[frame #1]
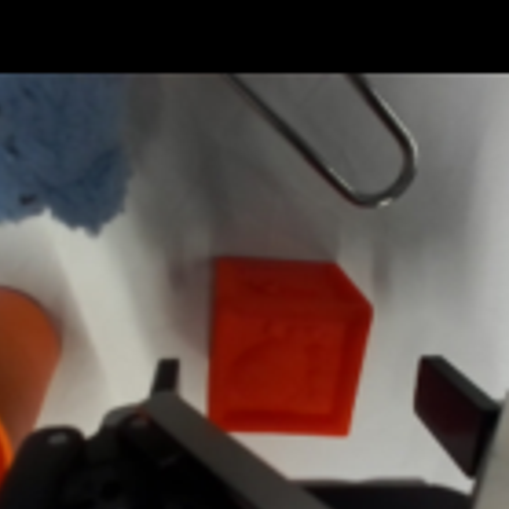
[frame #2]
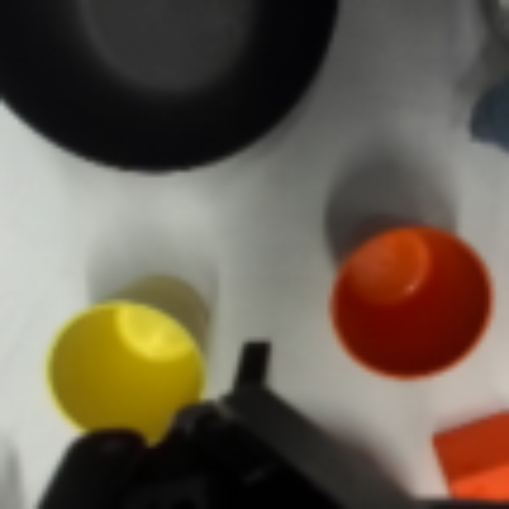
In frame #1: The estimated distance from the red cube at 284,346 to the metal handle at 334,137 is 86 millimetres.
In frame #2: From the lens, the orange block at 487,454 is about 334 millimetres away.
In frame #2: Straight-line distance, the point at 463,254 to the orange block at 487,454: 140 millimetres.
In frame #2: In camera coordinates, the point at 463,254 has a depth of 278 millimetres.
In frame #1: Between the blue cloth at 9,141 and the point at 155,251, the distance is 100 millimetres.
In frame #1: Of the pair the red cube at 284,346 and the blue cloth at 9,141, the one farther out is the red cube.
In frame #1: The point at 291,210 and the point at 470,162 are 73 millimetres apart.
